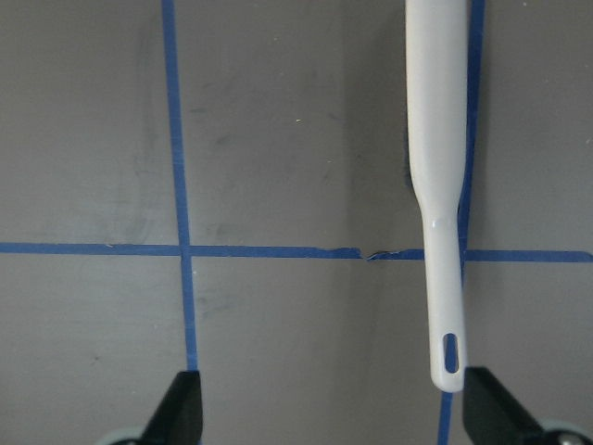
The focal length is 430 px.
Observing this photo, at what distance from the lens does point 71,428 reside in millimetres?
432

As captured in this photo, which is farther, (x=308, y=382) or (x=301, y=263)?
(x=308, y=382)

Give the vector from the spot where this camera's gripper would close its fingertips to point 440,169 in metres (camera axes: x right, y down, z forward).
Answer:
(0.086, -0.095, 0.139)

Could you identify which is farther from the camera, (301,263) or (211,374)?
(211,374)

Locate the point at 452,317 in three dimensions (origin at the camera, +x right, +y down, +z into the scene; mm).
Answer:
(105, 68, 299)

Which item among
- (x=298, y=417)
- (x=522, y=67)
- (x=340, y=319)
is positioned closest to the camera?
(x=522, y=67)

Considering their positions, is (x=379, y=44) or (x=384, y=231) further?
(x=384, y=231)

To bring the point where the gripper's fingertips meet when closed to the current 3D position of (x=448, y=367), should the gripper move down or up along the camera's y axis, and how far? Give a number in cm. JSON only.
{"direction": "down", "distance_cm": 4.4}

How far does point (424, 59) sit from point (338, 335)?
24.2cm

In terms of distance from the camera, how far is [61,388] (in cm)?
42.2

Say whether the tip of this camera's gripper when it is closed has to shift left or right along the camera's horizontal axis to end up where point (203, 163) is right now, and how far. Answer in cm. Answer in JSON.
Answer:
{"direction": "left", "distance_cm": 9.4}

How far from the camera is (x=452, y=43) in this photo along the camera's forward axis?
0.286 meters

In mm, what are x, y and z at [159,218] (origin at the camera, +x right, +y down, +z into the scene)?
(-125, -1, 375)

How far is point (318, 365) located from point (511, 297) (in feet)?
0.601

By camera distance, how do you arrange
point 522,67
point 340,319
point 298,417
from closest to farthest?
point 522,67 < point 340,319 < point 298,417

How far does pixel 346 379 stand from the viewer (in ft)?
1.315

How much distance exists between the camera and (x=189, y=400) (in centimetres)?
12.8

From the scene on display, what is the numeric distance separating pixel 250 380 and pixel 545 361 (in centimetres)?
27.0

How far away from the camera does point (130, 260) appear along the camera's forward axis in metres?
0.386

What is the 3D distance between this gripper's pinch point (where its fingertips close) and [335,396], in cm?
26.9

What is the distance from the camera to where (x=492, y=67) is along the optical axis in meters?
0.330

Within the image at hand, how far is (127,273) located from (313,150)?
20.2cm

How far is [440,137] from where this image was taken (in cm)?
29.6

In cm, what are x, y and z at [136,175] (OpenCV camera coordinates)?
(-14.2, -3.8, 36.8)

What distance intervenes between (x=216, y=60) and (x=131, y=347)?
0.273 metres

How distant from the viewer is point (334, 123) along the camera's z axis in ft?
1.141

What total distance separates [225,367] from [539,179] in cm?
32.2
